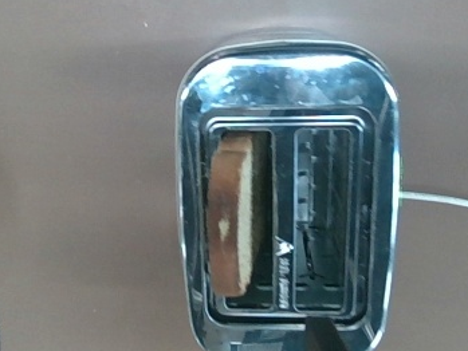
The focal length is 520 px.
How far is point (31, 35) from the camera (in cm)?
54.8
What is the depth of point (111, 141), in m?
0.564
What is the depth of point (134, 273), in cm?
59.8
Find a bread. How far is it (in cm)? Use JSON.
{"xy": [239, 176], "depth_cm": 32.4}
